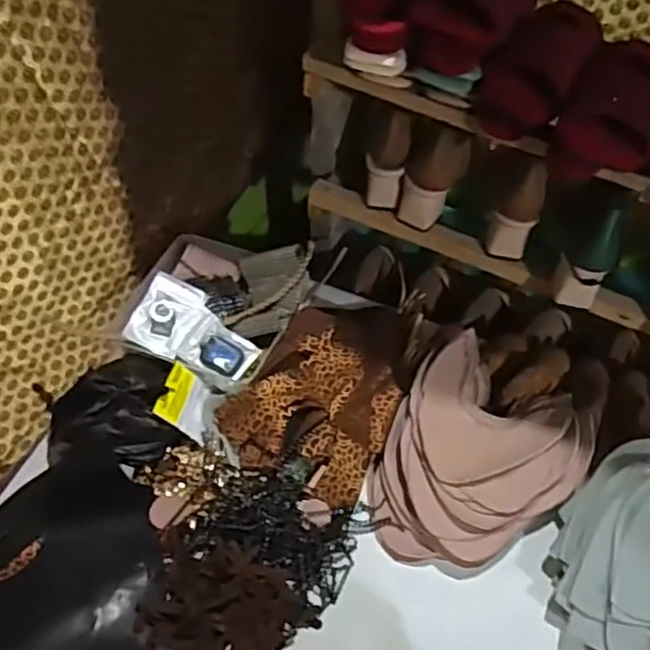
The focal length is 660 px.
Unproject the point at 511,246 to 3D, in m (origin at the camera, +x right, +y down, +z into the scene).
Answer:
(0.228, -0.097, 0.804)

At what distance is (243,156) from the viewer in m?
1.095

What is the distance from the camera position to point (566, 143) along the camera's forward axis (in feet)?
2.015

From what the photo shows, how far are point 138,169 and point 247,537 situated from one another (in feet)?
1.629

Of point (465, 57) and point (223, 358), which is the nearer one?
point (465, 57)

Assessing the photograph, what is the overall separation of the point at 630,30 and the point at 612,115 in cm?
36.6

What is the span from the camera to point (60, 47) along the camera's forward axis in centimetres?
67.5

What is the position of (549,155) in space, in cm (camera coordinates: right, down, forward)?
(21.8, -16.5, 63.7)

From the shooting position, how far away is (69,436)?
0.729m

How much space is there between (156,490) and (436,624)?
33.1cm

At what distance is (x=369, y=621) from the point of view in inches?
26.81

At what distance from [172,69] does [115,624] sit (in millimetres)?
656

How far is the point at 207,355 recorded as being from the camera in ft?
2.674

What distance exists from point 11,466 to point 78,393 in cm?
20.4

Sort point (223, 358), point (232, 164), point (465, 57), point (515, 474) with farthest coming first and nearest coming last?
1. point (232, 164)
2. point (223, 358)
3. point (515, 474)
4. point (465, 57)

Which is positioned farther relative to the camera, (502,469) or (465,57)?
(502,469)

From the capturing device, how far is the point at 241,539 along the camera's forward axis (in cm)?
68.8

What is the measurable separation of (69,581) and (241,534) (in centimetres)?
18.1

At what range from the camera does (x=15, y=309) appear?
773 mm

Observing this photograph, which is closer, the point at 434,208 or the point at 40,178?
the point at 40,178

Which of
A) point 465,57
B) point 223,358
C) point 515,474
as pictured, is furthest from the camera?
point 223,358

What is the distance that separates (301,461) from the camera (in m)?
0.737

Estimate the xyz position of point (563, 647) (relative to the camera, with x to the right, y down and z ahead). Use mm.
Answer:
(242, 327, 663)
